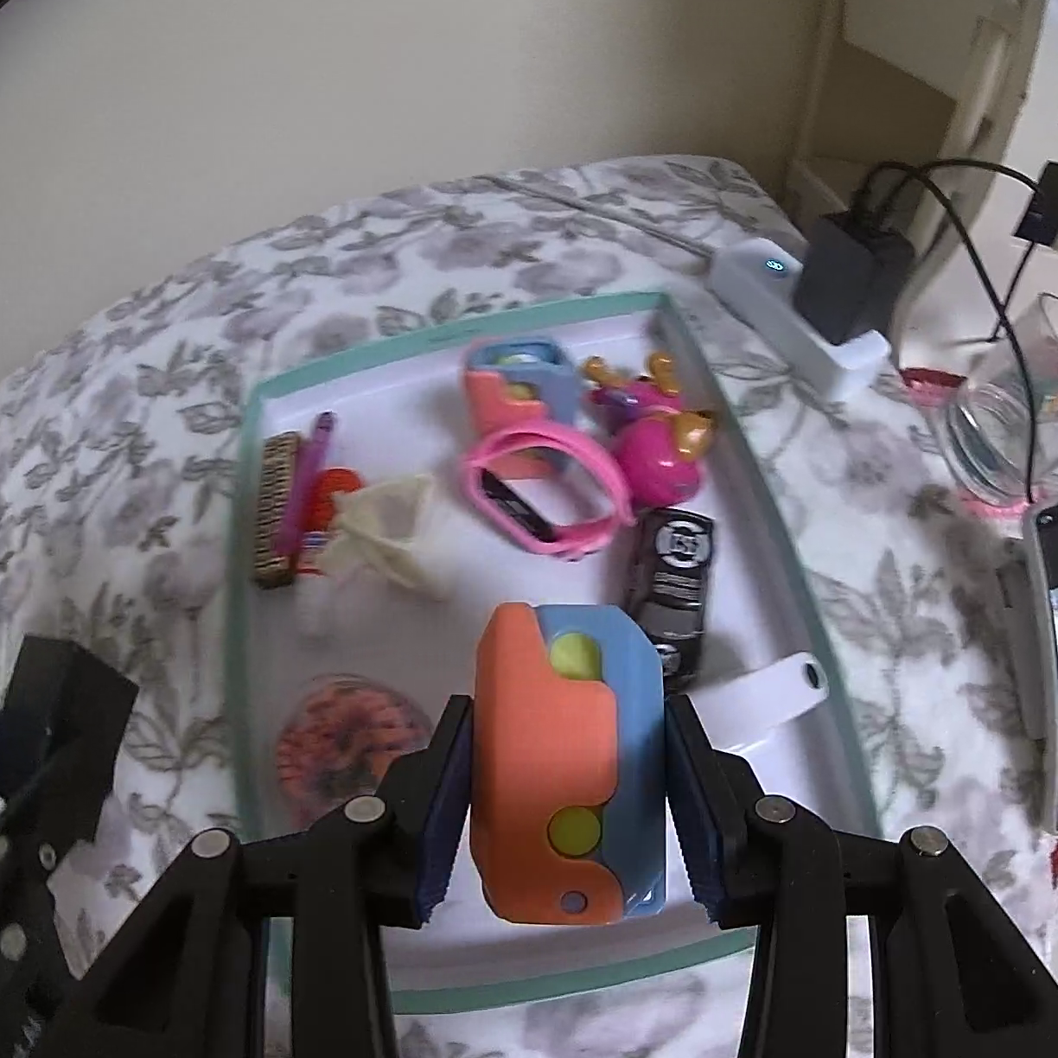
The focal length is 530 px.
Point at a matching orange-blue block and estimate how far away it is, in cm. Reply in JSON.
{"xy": [519, 385], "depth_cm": 18.8}
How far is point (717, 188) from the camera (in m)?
0.35
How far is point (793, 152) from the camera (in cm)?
38.6
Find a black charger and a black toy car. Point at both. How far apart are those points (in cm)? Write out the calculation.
Black charger: pixel (839, 281), depth ≈ 20.6 cm
Black toy car: pixel (671, 583), depth ≈ 19.0 cm
Gap in the image plane ≈ 17.4 cm
Depth gap = 20.6 − 19.0 = 1.6 cm
Total distance = √(gap in the image plane² + depth gap²) = √(17.4² + 1.6²) = 17.5 cm
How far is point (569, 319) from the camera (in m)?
0.26
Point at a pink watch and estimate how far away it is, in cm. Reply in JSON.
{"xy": [545, 488], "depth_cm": 23.9}
